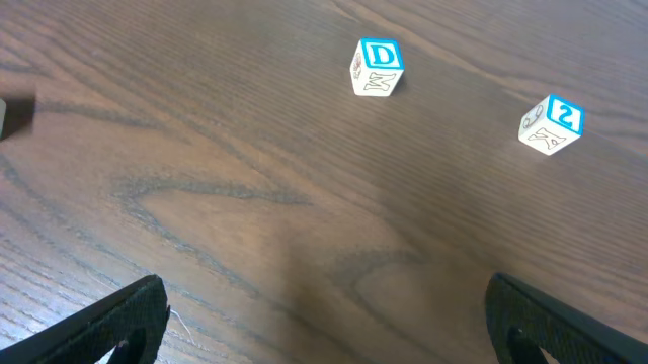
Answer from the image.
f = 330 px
- Where do I need to move, side to side and up and down, to be pointing at the block at column 377, row 65? I need it in centimeters. Positive means right and down.
= [3.9, -4.9]
- how far forward along the gripper's pointing direction is the block at column 377, row 65 relative to the finger tips
I need it in centimeters.
= 17.7
